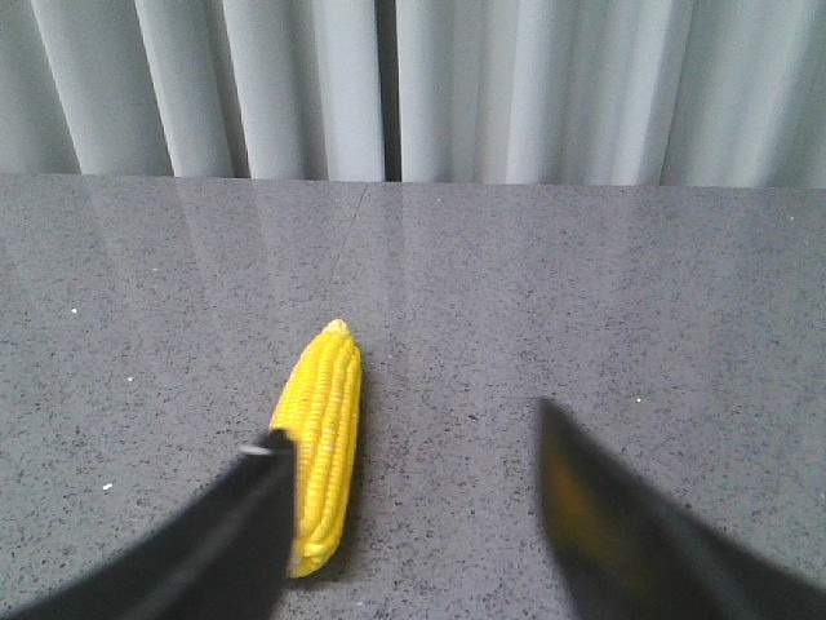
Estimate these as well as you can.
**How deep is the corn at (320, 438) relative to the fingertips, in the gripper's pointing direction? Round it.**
7 inches

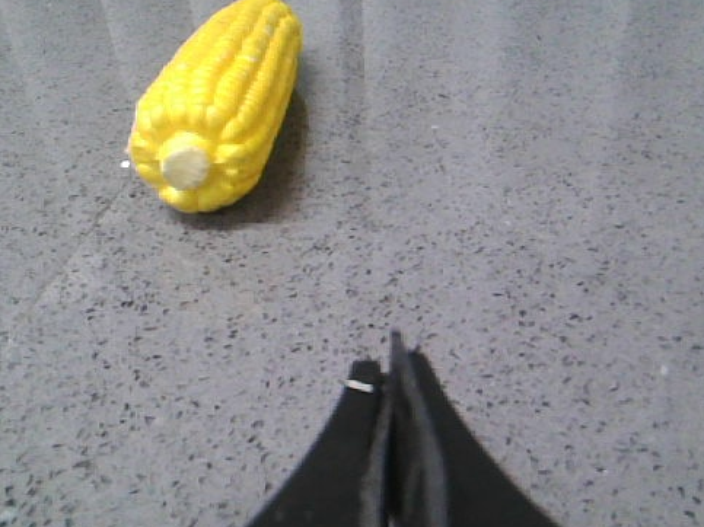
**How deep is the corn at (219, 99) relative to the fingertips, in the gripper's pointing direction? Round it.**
5 inches

